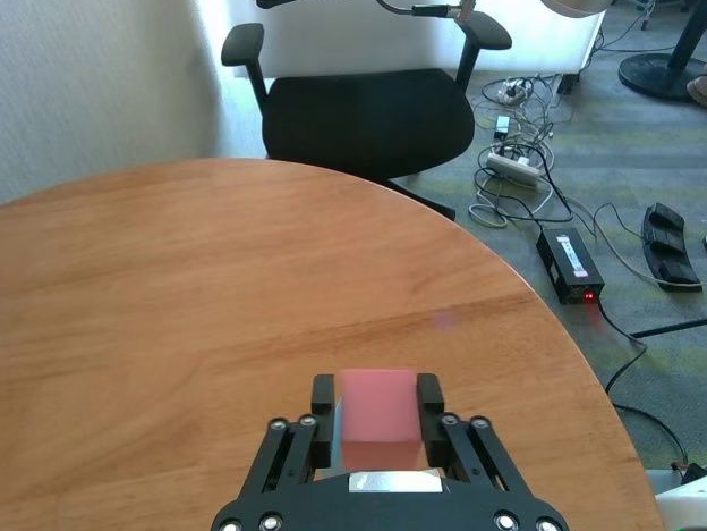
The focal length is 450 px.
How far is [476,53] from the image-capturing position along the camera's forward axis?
113.7 cm

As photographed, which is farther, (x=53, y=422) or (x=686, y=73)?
(x=686, y=73)

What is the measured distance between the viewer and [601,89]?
2.08 meters

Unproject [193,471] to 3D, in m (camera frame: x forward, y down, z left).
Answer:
(0.242, 0.114, 0.089)

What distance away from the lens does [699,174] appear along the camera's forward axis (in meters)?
1.64

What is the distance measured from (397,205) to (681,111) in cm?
216.2

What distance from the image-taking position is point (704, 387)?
1066 mm

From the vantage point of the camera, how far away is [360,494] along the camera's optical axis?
4.00 inches

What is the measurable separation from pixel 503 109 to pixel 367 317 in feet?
6.33

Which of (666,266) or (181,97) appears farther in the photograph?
(666,266)

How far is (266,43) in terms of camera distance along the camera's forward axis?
3.916 feet

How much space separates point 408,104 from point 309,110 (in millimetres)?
257

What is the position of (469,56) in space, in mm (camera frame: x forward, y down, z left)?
(1148, -538, -299)

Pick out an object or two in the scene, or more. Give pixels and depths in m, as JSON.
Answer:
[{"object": "power brick", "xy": [572, 260], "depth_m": 1.265}, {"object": "black office chair", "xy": [365, 108], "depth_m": 1.159}]

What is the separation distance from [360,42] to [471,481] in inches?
50.56

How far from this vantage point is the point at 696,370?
109.7 centimetres

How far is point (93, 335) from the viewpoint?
1.003ft

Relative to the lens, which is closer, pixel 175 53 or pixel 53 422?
pixel 53 422
